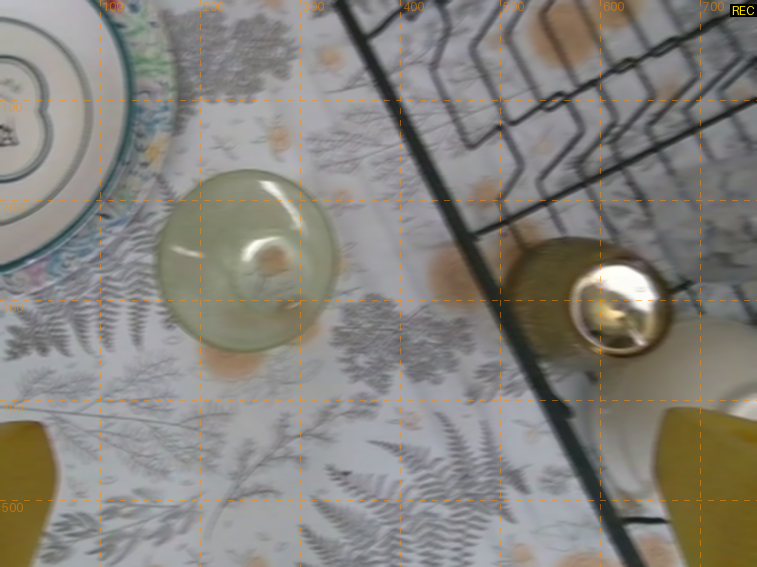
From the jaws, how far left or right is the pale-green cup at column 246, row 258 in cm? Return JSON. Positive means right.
{"right_cm": -4}
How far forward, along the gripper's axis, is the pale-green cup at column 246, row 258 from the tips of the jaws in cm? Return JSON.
{"value_cm": 16}
